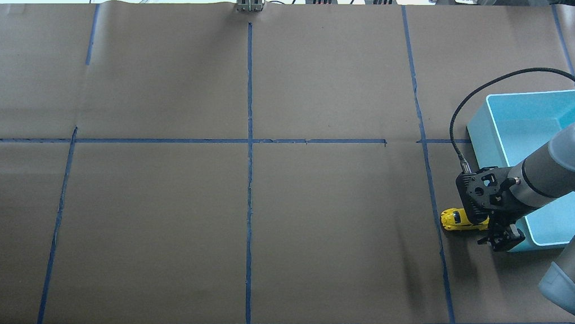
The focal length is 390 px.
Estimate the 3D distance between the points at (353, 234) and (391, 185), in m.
0.144
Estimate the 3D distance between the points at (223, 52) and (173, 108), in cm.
19.7
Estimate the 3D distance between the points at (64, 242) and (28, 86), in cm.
40.4
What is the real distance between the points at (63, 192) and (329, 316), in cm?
61.4
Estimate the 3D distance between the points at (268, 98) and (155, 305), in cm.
52.4
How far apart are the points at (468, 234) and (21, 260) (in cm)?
92.1
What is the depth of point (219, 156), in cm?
88.7
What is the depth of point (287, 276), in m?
0.792
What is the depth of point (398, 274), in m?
0.793
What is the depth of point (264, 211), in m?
0.838
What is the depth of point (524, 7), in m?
1.042
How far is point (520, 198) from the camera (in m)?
0.613
